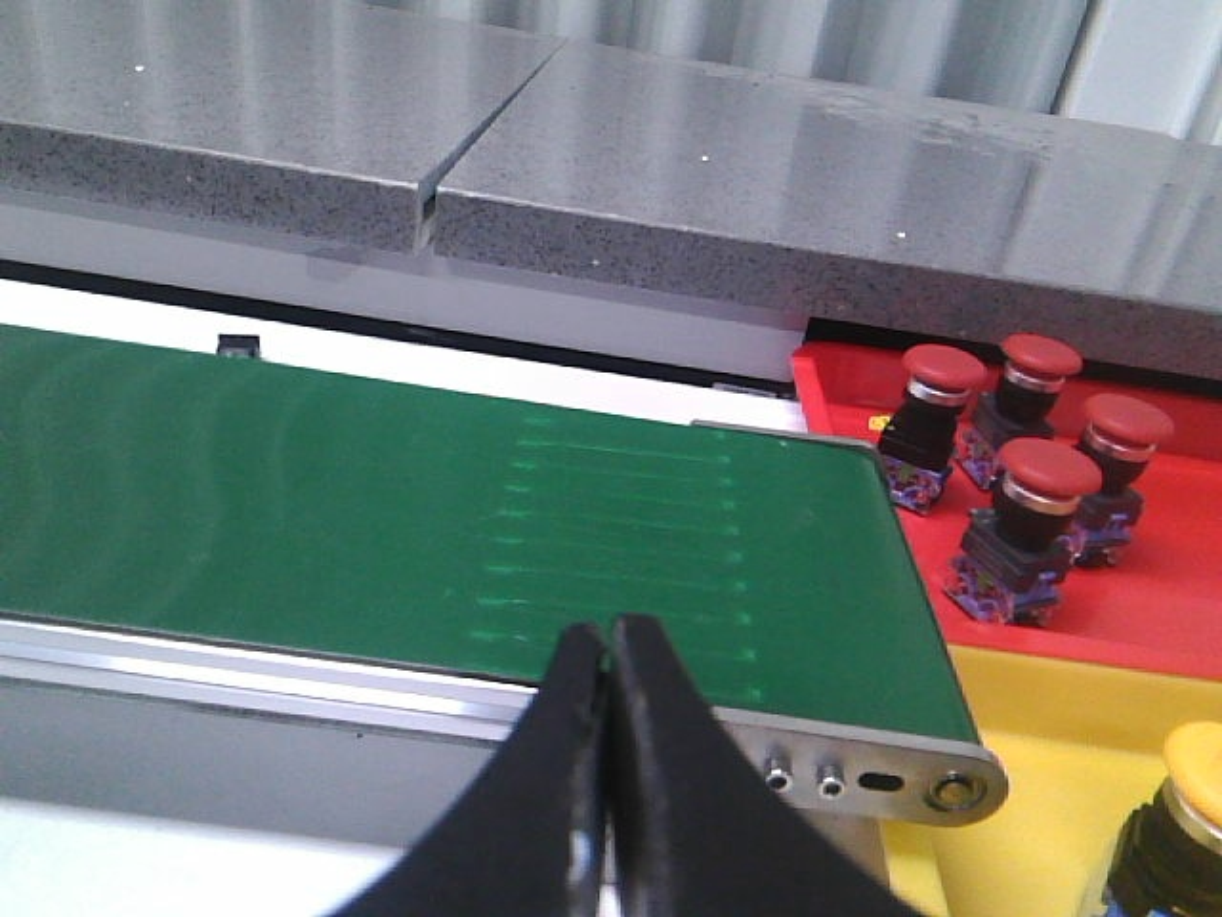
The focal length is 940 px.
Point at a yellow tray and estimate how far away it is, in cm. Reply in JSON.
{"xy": [1075, 730], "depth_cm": 34.3}
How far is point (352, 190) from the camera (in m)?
0.500
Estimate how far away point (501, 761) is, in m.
0.081
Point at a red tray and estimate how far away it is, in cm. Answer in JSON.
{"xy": [1148, 612], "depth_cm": 41.8}
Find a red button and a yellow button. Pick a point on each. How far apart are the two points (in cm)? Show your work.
Red button: pixel (1045, 467), depth ~ 36.3 cm
Yellow button: pixel (1194, 744), depth ~ 25.3 cm
Difference in the image plane ~ 7.1 cm
Depth difference = 36.3 - 25.3 = 11.0 cm
Straight-line distance = sqrt(difference in the image plane**2 + depth difference**2) = sqrt(7.1**2 + 11.0**2) = 13.1 cm
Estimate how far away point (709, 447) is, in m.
0.359
